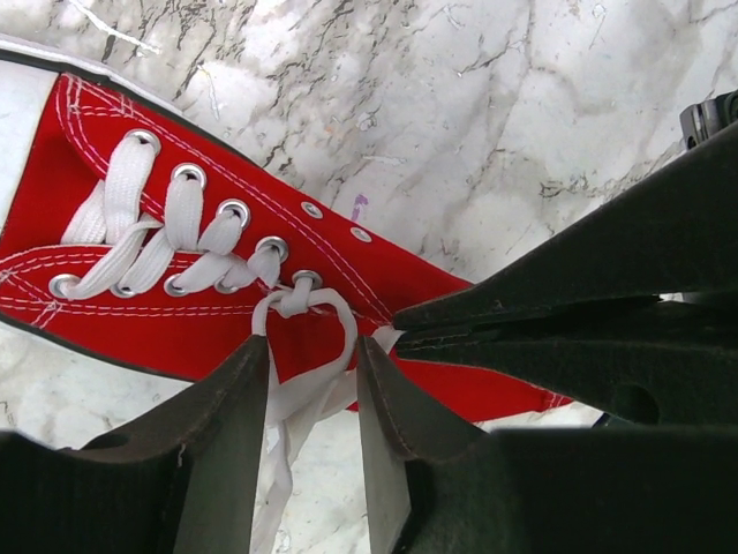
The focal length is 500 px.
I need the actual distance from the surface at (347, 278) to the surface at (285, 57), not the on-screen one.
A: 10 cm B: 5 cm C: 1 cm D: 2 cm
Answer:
A
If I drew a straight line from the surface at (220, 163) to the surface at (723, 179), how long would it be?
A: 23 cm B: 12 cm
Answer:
B
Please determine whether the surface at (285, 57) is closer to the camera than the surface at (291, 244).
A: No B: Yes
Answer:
A
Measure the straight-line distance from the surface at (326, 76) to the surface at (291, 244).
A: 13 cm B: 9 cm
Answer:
B
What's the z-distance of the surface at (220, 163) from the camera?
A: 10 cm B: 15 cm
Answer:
B
